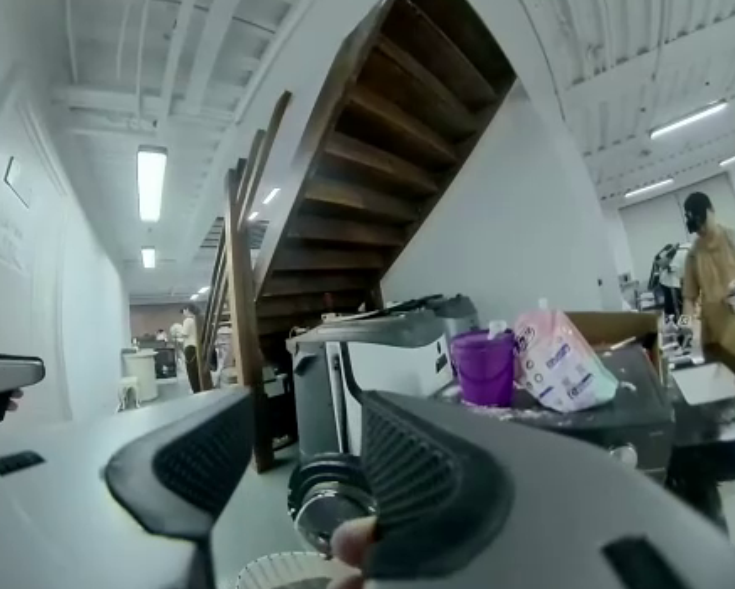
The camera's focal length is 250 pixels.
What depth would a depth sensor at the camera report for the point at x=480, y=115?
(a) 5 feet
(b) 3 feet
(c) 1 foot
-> a
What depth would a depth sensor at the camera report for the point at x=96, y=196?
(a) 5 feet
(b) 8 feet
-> a
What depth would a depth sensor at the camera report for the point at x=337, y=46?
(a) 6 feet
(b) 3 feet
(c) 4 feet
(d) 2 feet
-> b
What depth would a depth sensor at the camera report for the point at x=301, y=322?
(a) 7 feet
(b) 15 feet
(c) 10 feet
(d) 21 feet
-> a
